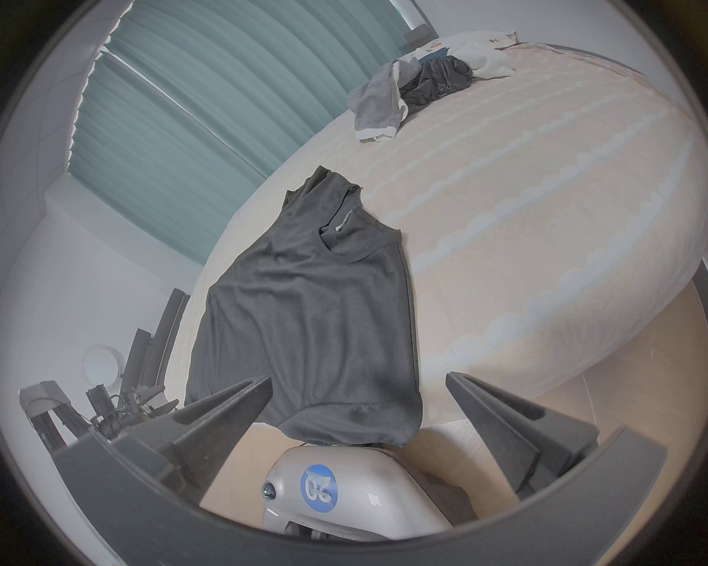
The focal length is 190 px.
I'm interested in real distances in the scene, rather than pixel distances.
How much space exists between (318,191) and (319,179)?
0.05 m

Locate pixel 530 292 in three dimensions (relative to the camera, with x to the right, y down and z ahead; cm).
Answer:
(11.2, 0.5, 9.4)

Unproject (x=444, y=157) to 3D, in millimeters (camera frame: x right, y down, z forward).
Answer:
(115, -159, 201)

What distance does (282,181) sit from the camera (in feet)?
2.37

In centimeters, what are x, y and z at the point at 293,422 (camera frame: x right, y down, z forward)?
(-6.1, 14.1, 16.3)

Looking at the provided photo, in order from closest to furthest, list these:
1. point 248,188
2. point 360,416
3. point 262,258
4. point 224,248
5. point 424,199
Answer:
point 360,416 < point 424,199 < point 262,258 < point 224,248 < point 248,188

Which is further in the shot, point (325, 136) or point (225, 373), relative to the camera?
point (325, 136)

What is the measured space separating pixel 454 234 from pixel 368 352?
0.12 metres

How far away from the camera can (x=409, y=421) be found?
0.11 m

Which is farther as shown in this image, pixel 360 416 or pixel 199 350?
pixel 199 350

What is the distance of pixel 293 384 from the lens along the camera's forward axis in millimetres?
182

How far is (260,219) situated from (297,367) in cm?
59.1

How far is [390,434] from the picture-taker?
11.5 centimetres

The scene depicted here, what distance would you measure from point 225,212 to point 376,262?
2221mm

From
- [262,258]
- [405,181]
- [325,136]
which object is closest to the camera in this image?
[405,181]

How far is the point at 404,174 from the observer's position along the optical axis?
231 mm

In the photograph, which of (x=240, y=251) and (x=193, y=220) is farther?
(x=193, y=220)

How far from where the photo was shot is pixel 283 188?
2.080ft

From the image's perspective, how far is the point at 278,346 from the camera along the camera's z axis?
0.719 feet

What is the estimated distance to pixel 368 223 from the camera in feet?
0.71

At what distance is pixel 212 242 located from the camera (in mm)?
2021

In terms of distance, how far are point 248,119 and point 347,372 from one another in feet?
6.12

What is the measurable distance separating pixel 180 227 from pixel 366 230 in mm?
2613
